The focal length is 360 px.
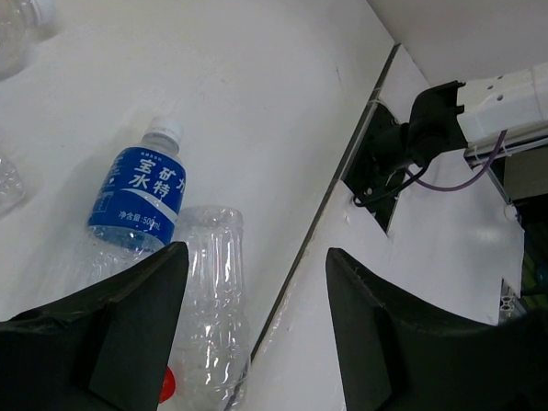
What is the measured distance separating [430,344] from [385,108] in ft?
2.053

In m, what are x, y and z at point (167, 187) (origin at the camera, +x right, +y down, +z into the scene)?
(-0.084, -0.014, 0.284)

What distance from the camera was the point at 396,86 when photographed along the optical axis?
676 millimetres

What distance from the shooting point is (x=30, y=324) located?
63mm

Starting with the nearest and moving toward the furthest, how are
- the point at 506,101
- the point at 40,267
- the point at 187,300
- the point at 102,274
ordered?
the point at 40,267 < the point at 102,274 < the point at 187,300 < the point at 506,101

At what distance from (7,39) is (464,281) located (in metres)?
0.746

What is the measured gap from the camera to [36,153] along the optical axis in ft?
0.935

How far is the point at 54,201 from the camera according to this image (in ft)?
0.934

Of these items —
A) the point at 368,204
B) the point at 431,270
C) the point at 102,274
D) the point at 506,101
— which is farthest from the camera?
the point at 431,270

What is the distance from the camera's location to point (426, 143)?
46.9cm

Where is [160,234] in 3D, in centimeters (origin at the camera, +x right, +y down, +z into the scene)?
(-8.6, 2.2, 27.3)

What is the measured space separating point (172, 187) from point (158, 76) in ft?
0.492

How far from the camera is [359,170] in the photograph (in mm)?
536

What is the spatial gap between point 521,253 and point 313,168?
0.728 meters

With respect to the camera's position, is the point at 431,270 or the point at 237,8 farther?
the point at 431,270

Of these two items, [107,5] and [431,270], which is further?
[431,270]

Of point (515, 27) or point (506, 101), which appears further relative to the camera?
point (515, 27)

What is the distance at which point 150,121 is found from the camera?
1.161ft

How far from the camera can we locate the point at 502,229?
0.860 meters

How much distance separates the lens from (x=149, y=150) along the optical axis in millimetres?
286

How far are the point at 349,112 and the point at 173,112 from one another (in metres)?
0.303

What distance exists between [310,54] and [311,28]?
5.2cm

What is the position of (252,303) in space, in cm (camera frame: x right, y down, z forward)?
(-2.3, 10.4, 37.9)
